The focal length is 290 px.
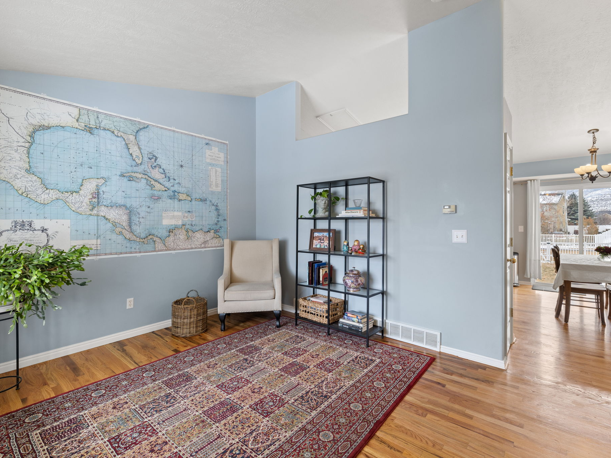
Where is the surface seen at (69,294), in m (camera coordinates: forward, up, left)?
(2.64, -0.59, 2.10)

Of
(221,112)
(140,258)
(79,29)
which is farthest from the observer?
(221,112)

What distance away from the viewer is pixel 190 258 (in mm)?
3543

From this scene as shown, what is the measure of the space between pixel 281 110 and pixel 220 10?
5.85ft

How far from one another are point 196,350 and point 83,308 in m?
1.10

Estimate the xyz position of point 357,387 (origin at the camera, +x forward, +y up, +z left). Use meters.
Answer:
(2.10, -1.14, -0.37)

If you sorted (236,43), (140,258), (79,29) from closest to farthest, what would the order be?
(79,29), (236,43), (140,258)

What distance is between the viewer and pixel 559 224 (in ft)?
19.0

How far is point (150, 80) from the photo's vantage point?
3040 mm

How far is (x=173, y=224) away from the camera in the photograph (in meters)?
3.38

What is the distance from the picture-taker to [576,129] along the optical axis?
416 cm

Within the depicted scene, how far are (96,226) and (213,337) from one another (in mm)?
1566

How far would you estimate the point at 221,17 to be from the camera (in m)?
2.28

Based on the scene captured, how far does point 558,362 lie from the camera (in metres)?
2.47

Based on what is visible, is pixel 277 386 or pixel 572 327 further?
pixel 572 327

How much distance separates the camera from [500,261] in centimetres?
238

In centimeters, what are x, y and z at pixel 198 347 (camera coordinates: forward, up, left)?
(280, -113, 101)

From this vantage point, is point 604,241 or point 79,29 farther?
point 604,241

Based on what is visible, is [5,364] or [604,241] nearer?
[5,364]

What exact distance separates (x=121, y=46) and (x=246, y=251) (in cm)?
232

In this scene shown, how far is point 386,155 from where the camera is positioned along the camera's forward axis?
9.92ft

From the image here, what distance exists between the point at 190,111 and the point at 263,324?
8.74ft

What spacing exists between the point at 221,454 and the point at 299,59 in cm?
340
